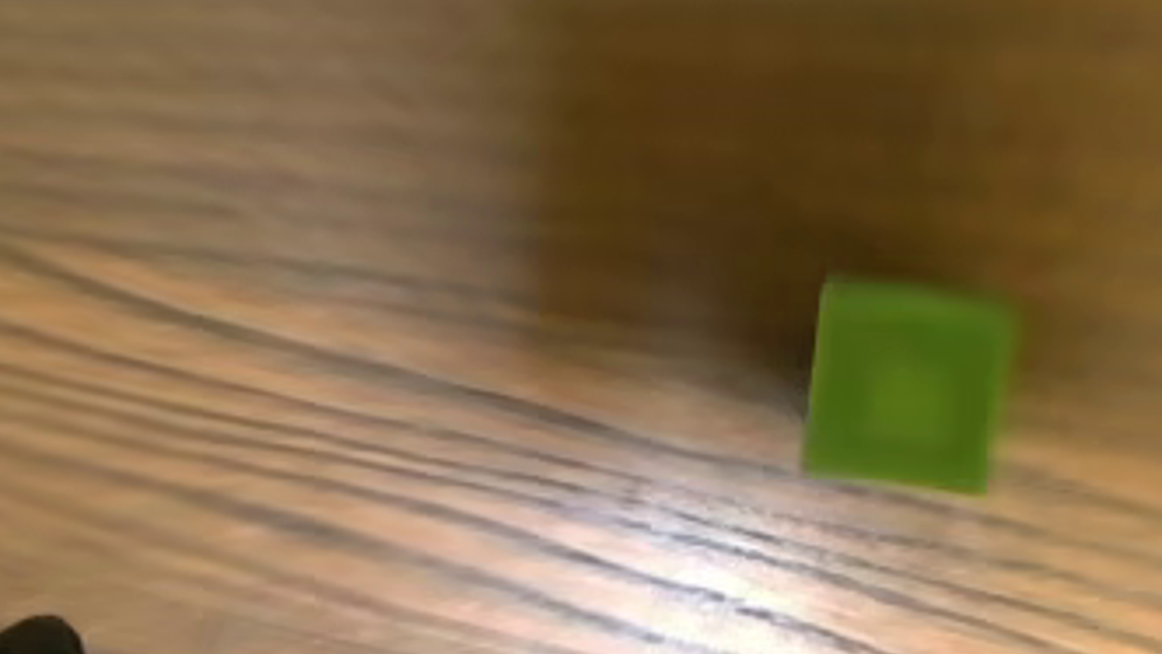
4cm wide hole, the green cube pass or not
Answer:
Yep.
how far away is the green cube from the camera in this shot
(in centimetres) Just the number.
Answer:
16.0
